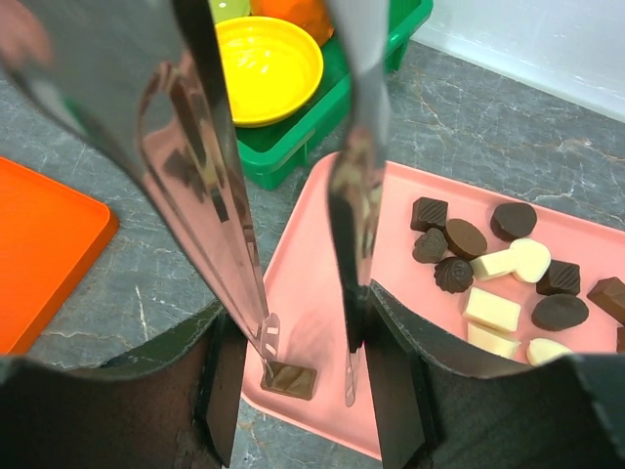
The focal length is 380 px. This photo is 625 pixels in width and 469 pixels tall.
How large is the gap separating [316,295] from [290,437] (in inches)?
3.90

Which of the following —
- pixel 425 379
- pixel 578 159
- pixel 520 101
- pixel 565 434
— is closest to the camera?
pixel 565 434

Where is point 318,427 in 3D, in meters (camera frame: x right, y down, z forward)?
(0.005, 0.129, 0.255)

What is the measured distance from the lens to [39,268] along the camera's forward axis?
0.31 m

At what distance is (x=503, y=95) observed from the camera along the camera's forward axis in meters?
0.38

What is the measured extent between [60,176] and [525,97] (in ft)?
1.49

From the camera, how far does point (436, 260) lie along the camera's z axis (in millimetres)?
297

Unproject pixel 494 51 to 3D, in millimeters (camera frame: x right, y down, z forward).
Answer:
(196, -197, 404)

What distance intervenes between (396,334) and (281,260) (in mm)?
216

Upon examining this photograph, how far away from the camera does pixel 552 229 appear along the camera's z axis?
315mm

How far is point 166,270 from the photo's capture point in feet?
1.00

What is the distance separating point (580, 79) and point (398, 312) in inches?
16.18

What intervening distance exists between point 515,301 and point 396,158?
155 millimetres

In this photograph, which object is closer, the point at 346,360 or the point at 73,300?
the point at 346,360

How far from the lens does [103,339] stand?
0.28 metres

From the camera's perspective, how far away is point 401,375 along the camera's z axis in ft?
0.28

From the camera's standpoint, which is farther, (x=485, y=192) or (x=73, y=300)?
(x=485, y=192)

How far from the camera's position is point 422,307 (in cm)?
28.9

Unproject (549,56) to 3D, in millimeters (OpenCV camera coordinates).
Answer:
(241, -181, 382)

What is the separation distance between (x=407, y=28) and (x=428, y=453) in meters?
0.35

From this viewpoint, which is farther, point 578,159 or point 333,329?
point 578,159

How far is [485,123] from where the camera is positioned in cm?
36.8

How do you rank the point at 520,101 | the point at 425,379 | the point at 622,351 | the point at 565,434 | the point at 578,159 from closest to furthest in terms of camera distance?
the point at 565,434 < the point at 425,379 < the point at 622,351 < the point at 578,159 < the point at 520,101
